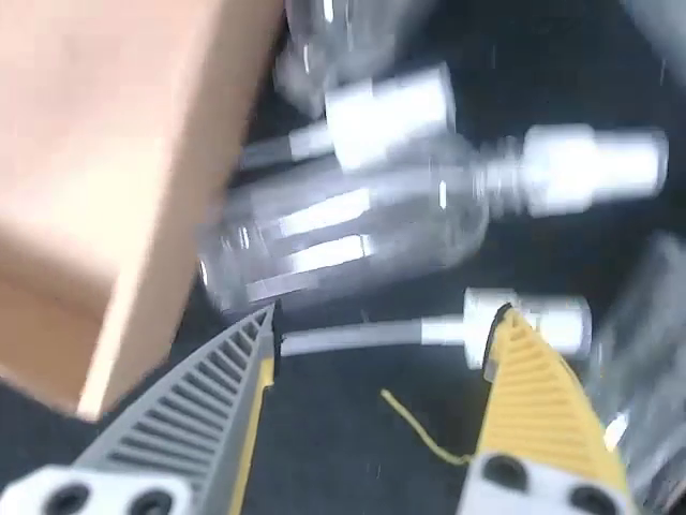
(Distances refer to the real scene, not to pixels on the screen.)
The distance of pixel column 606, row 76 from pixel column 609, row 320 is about 9.0 cm.
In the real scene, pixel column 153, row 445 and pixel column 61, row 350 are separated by 13.2 cm, point to point.
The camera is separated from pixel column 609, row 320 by 18.5 cm.
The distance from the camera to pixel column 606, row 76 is 17.5 cm.
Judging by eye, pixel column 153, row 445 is 8.4 cm from the camera.
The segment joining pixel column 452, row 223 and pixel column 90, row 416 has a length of 14.4 cm.
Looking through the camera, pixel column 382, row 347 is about 20.3 cm away.
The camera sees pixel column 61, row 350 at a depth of 19.2 cm.
